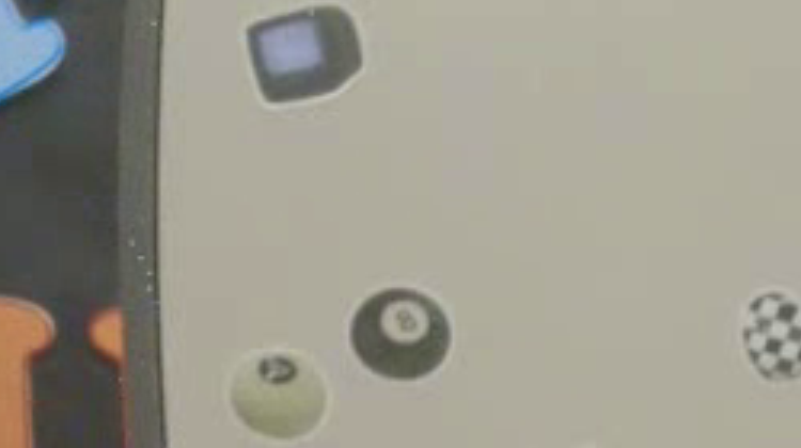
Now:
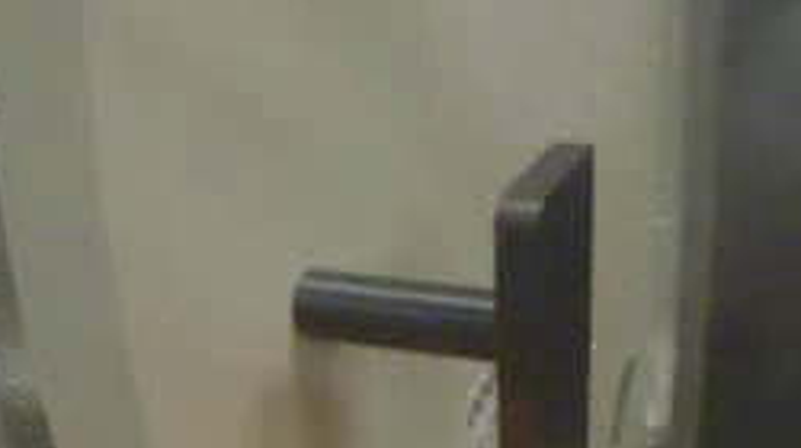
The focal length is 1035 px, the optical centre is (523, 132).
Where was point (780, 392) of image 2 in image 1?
out of view
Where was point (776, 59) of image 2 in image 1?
out of view
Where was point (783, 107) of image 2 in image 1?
out of view
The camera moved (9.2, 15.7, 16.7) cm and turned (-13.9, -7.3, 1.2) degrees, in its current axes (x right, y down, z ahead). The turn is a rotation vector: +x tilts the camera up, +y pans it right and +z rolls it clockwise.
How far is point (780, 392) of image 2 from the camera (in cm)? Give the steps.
In image 1: out of view, so can't triangulate
Depth ≈ 100.2 cm
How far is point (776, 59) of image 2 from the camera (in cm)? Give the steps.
In image 1: out of view, so can't triangulate
Depth ≈ 91.6 cm
